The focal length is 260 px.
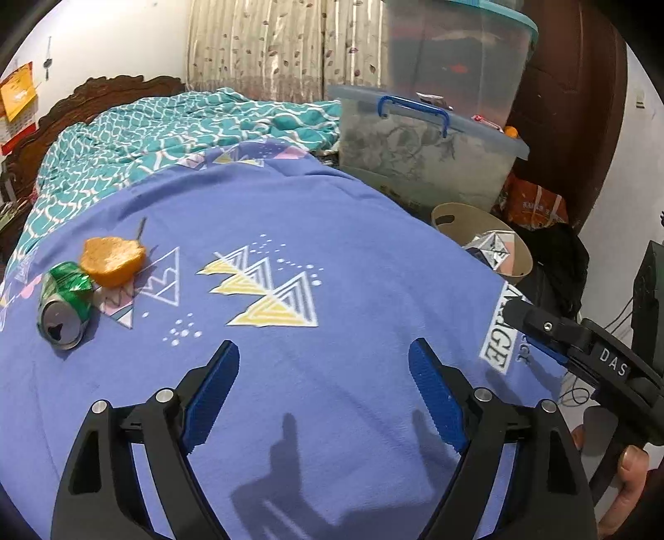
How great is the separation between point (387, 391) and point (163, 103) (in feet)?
7.183

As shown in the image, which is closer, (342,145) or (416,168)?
(416,168)

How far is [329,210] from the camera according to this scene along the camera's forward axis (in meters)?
0.357

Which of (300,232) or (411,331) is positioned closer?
(411,331)

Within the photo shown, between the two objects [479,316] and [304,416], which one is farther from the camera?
[479,316]

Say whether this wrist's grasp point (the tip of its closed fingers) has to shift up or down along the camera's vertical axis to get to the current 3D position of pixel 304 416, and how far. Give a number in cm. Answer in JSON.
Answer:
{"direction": "down", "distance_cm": 6.1}

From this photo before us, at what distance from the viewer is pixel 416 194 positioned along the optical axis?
530 mm

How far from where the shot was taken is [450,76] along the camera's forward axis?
367 millimetres

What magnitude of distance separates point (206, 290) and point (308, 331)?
4.48 inches

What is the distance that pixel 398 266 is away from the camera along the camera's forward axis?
0.925ft

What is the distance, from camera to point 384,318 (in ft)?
0.750

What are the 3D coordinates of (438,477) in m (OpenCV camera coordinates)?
(0.078, 0.139, 0.126)

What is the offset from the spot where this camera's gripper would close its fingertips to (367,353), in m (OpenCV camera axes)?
(0.034, 0.026, 0.071)

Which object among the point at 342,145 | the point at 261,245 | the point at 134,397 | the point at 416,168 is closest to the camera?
the point at 134,397

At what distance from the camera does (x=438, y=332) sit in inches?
8.67

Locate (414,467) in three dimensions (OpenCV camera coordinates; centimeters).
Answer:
(6.1, 13.0, 13.3)

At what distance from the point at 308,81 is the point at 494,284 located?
140.1 centimetres

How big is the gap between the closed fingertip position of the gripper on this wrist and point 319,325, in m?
0.088

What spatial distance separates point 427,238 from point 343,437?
0.883 ft

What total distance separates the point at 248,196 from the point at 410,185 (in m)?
0.355

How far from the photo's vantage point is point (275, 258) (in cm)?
27.8

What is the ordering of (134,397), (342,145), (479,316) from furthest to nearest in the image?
(342,145) → (479,316) → (134,397)

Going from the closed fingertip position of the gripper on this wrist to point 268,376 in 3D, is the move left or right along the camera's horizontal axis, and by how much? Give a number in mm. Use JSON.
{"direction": "left", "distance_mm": 44}

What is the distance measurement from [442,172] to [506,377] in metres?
0.426

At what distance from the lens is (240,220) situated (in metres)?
0.333

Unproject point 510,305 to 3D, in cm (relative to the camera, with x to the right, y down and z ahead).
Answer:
(12.2, 1.8, 13.7)

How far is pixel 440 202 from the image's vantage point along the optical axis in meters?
0.504
